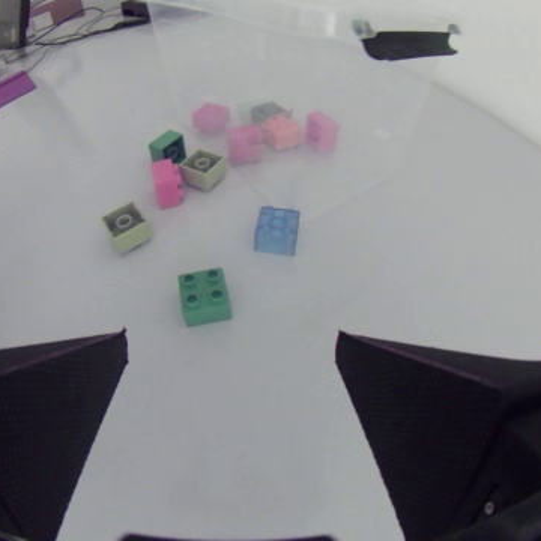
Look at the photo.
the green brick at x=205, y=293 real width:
31 mm
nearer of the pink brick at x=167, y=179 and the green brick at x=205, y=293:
the green brick
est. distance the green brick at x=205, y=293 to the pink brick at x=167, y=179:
112 mm
